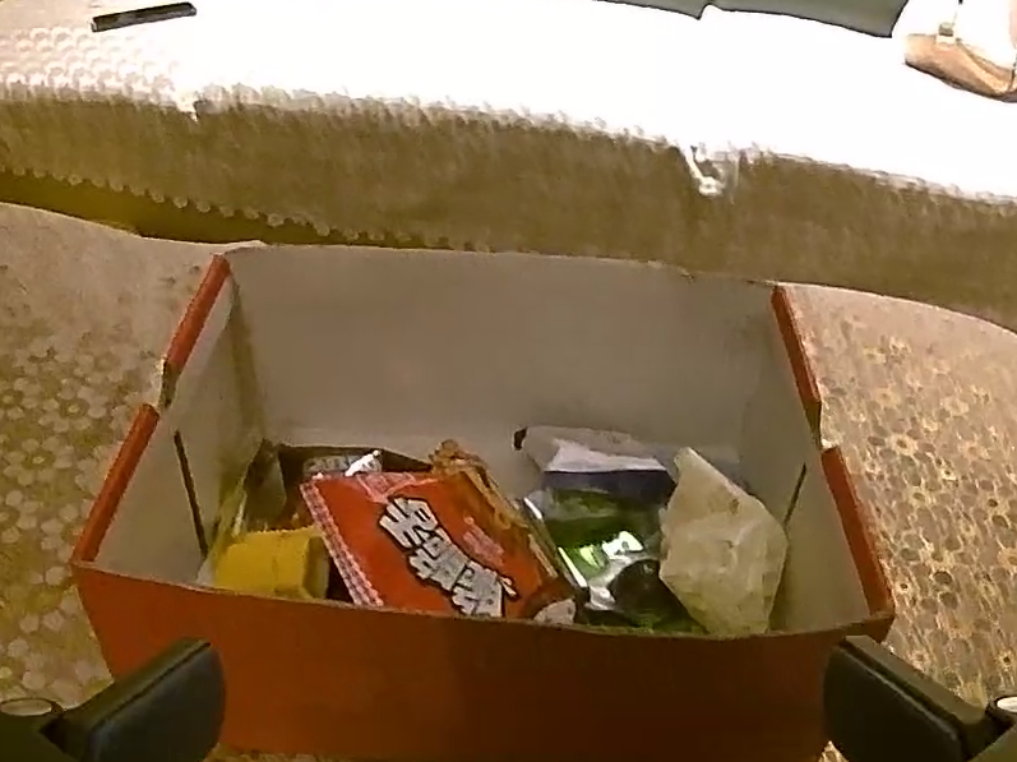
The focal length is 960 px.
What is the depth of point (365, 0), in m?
1.374
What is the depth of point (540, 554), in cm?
40.4
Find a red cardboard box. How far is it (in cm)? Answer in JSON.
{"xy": [461, 680], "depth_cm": 30.5}
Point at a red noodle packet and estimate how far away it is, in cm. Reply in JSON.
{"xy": [442, 559], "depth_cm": 36.8}
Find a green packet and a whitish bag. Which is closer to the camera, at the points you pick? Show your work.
Green packet: at (601, 553), depth ≈ 41.6 cm
Whitish bag: at (722, 540), depth ≈ 37.7 cm
Comparison: 37.7 < 41.6
Closer to the camera: whitish bag
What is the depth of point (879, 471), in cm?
50.6
